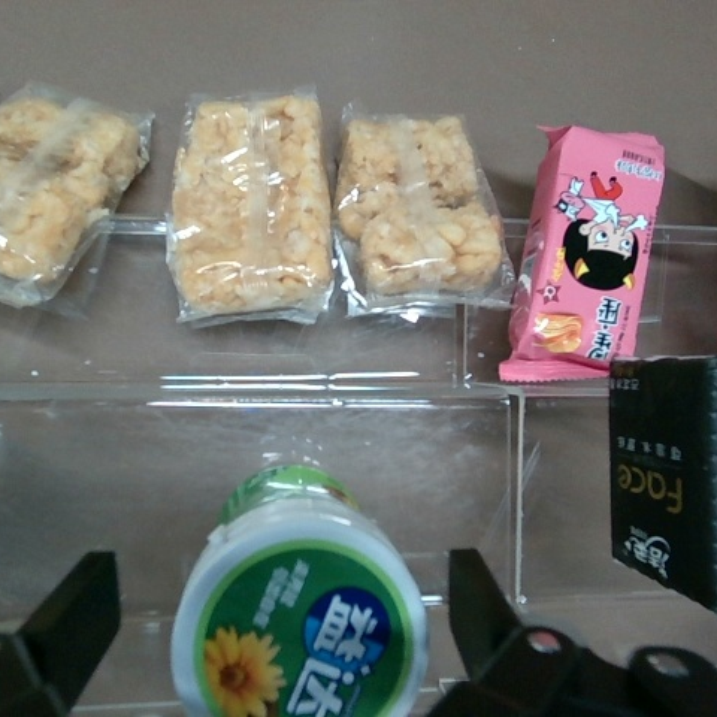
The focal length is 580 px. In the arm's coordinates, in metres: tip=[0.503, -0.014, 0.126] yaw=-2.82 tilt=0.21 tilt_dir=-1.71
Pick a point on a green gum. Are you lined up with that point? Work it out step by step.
Green gum: at (300, 611)
Where the gripper would land: (288, 557)
Gap right in the image: about 0.002 m
Gap up in the image: about -0.002 m
Image right, in the arm's axes = (cos(yaw), sin(yaw)) = (cos(-2.82), sin(-2.82)) = (-0.949, -0.316)
Image up, in the arm's axes = (-sin(yaw), cos(yaw)) = (0.316, -0.949)
Move = gap right * image right + gap up * image up = 0.002 * (-0.949, -0.316) + (-0.002) * (0.316, -0.949) = (-0.003, 0.001) m
Goal = tip + move = (0.503, -0.014) + (-0.003, 0.001) = (0.500, -0.013) m
Distance to move = sqrt((-0.003)^2 + 0.001^2) = 0.003 m
Lined up (within 0.02 m)? 0.003 < 0.02, so yes
